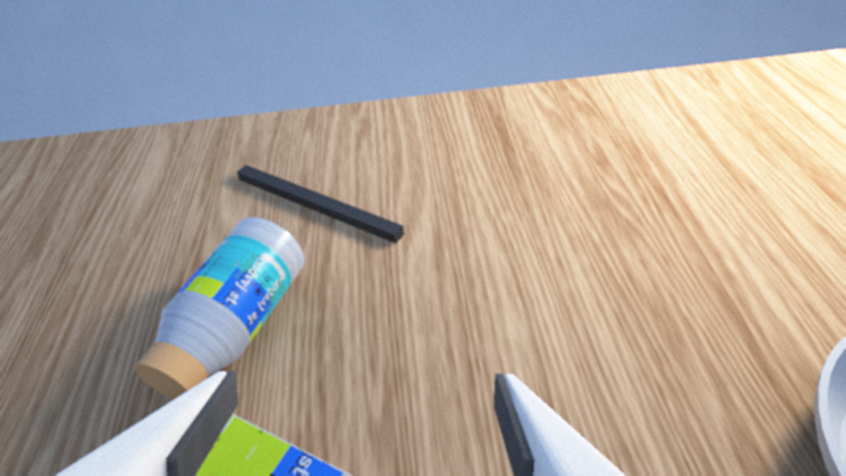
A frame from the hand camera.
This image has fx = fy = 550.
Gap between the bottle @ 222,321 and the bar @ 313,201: 51 millimetres
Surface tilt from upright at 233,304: 43°
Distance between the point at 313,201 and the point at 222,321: 126 millimetres
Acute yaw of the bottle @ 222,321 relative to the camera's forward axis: 24°
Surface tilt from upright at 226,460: 90°
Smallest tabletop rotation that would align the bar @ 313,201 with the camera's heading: 55°
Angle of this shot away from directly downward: 46°
